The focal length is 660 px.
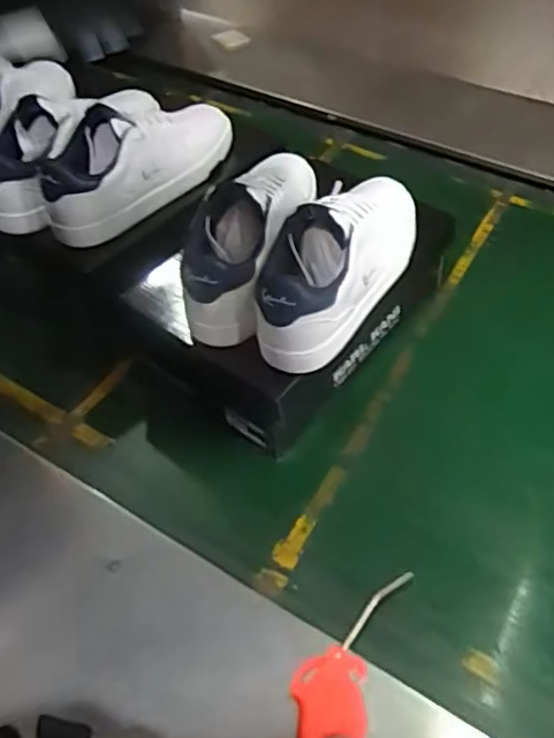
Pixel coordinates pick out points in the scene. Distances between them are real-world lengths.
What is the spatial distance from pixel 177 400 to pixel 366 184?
331 mm

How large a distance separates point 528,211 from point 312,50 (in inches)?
23.27

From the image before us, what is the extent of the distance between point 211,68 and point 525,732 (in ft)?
3.853

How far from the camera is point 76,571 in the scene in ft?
2.114

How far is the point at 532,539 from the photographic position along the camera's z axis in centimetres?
66.0

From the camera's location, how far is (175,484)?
2.493ft

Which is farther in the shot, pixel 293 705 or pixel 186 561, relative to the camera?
pixel 186 561

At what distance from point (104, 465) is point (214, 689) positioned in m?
0.280

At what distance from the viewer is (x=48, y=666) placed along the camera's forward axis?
591 mm

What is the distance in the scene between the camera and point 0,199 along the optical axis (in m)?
0.761

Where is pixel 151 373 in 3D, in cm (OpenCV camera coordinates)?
(-14.5, 0.2, 78.9)

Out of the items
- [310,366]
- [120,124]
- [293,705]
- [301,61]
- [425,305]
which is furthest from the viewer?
[301,61]

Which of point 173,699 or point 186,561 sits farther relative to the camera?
point 186,561

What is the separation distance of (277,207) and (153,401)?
271 millimetres

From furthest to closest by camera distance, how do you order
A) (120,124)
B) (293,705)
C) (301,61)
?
1. (301,61)
2. (120,124)
3. (293,705)

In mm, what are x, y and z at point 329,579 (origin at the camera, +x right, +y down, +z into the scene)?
(52, 196, 648)

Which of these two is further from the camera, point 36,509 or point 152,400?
point 152,400

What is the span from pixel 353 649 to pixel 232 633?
0.340ft

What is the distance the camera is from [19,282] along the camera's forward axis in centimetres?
96.7

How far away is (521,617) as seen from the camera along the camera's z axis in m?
0.610

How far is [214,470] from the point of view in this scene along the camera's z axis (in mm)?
759

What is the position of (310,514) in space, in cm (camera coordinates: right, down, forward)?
(3.5, 14.2, 68.0)

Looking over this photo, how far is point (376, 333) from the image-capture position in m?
0.777
